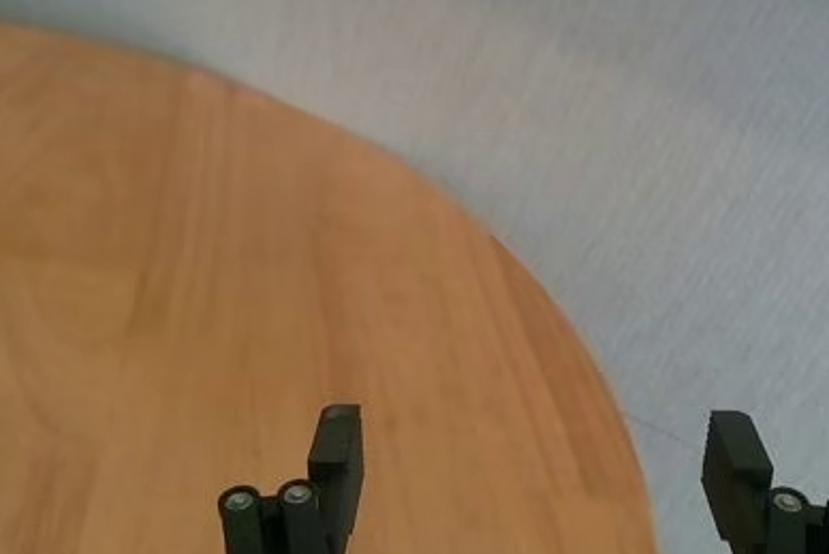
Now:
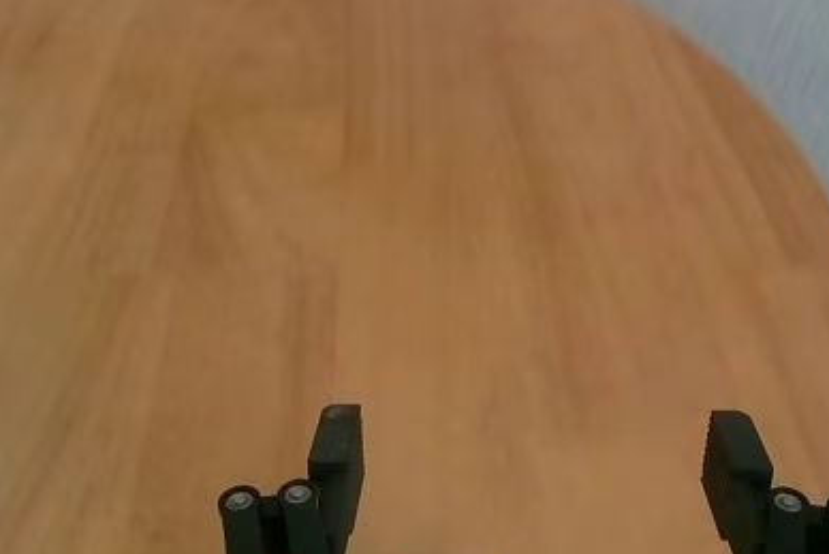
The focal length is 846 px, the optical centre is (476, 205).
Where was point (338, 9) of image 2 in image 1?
[153, 159]
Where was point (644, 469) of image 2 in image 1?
out of view
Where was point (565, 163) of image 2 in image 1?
[371, 359]
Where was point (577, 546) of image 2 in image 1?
out of view
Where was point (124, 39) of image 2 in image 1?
out of view
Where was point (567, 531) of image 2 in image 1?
out of view
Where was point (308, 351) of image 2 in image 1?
out of view
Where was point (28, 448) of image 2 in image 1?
out of view
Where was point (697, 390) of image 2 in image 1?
out of view
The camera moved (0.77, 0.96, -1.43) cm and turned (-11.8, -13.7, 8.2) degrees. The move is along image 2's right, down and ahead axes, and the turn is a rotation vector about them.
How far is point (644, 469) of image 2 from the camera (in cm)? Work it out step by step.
Match in image 1: out of view, so can't triangulate
Depth by eye ≈ 29.1 cm
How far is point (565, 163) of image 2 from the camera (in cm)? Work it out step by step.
Match in image 1: (371, 359)
Lens distortion: small
Without the rotation = (371, 359) rotated by (11.8, 13.7, -8.2) degrees = (585, 182)
Shift in x = 585 - 565 = 20 px
Pixels from centre = 585 - 476 = 109 px
Depth = (focal length · move right - pixels from centre · move ahead) / shift = (846 · 0.77 - 109 · (-1.43)) / 20 = (651.42 - (-155.87)) / 20 = 807.29 / 20 = 40.4 cm
